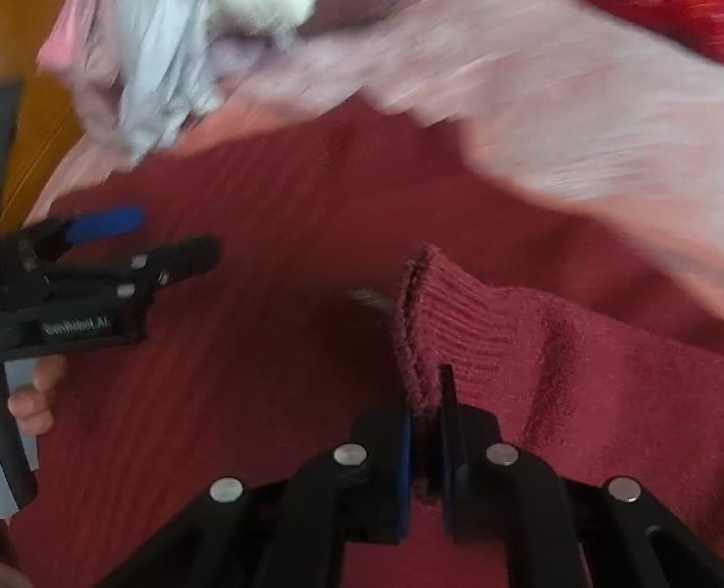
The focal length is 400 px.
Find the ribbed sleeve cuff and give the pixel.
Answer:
[441,311]

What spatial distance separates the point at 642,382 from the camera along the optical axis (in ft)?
0.43

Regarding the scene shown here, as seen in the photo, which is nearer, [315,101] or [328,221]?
[328,221]

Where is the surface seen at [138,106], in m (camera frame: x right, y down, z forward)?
(-0.270, -0.211, 0.372)

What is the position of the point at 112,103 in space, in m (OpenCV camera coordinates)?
(-0.410, -0.290, 0.485)

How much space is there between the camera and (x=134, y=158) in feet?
1.43

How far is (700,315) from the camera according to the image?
0.16m

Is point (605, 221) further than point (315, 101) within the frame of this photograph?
No

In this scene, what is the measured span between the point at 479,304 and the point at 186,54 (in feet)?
1.46

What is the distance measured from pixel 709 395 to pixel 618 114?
0.24m

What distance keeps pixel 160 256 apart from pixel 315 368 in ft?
0.36

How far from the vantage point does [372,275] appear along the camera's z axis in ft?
0.80

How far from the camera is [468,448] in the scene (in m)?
0.08

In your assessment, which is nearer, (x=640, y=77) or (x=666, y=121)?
(x=666, y=121)

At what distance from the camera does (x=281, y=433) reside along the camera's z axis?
0.723 ft

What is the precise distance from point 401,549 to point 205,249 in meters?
0.17

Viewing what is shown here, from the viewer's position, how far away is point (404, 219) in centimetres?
25.3

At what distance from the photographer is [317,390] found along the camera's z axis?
223mm
